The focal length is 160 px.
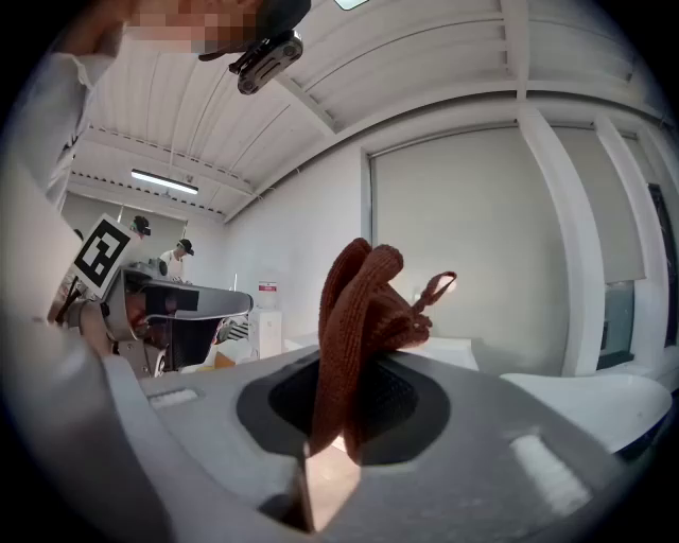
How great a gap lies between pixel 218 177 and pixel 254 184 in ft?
2.13

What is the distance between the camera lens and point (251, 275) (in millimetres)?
2410

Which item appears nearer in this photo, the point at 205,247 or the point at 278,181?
the point at 278,181

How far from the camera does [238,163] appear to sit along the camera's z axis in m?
2.02

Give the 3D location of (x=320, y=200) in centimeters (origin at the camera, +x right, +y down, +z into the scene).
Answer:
(-22.3, -73.3, 169.9)

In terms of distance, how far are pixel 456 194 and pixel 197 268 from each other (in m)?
4.88

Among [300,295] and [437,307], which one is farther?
[300,295]

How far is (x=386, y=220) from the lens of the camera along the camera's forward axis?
1392mm

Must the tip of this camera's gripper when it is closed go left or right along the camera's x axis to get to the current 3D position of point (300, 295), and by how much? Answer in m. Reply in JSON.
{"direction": "left", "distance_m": 0.418}

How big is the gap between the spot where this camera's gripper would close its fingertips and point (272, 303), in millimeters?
1840

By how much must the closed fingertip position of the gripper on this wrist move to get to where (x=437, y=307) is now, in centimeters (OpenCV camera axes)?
(70.0, 23.5, 92.9)

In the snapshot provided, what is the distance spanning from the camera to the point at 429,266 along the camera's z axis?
3.679 feet

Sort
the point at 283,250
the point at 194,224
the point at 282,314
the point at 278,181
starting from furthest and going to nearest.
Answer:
the point at 194,224 > the point at 278,181 > the point at 283,250 > the point at 282,314

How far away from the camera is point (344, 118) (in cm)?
137.3

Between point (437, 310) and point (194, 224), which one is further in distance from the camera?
point (194, 224)

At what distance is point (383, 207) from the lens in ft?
4.69

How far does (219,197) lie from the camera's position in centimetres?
286.7

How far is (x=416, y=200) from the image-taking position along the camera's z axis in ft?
4.10

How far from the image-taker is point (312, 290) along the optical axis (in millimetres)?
1560

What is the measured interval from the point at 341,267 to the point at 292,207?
2181 millimetres

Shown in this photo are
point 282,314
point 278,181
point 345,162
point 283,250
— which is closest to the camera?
point 345,162

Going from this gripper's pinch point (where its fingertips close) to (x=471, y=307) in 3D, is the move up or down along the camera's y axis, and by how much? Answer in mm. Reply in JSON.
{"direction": "down", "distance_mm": 220}

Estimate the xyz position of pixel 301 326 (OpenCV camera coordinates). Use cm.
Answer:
(-40.4, 60.9, 157.3)

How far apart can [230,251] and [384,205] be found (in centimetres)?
357.1

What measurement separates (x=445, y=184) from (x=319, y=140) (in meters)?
1.49

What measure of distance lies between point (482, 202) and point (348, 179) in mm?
1214

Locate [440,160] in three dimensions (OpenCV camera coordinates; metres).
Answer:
(0.896, -0.957, 1.151)
